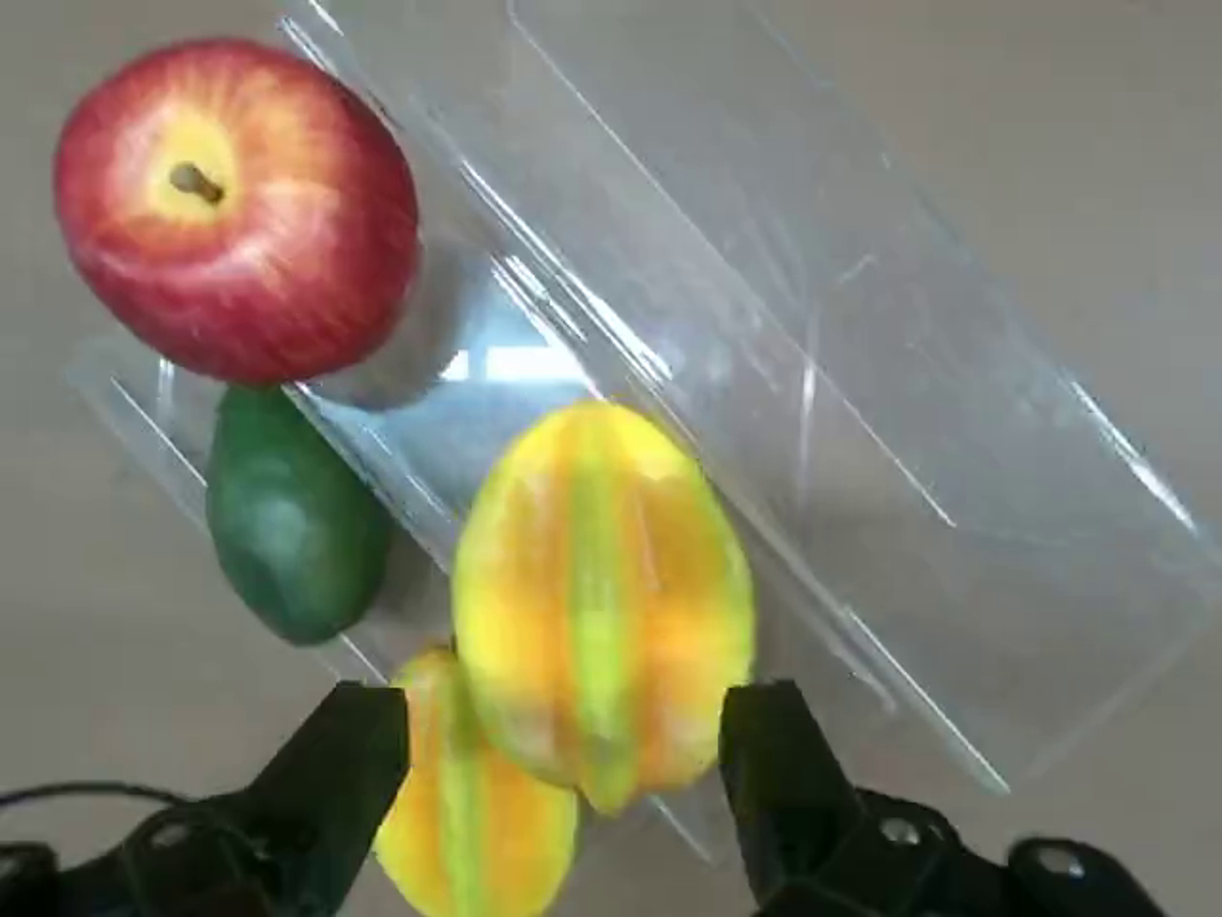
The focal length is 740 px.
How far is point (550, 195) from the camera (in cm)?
30.8
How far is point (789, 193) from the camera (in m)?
0.307
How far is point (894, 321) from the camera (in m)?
0.309
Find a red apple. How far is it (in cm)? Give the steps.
Pixel: (235, 195)
Endpoints: (127, 326), (356, 96)
Apparent size = √((356 − 127)² + (326 − 96)²) = 325 px
Actual size ≈ 7.2 cm
Distance = focal length × actual size ÷ apparent size = 740 × 7.2 ÷ 325 = 16.4 cm
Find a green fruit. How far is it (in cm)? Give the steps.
Pixel: (298, 530)
Endpoints: (214, 440), (364, 611)
Apparent size = √((364 − 214)² + (611 − 440)²) = 227 px
Actual size ≈ 7.5 cm
Distance = focal length × actual size ÷ apparent size = 740 × 7.5 ÷ 227 = 24.4 cm
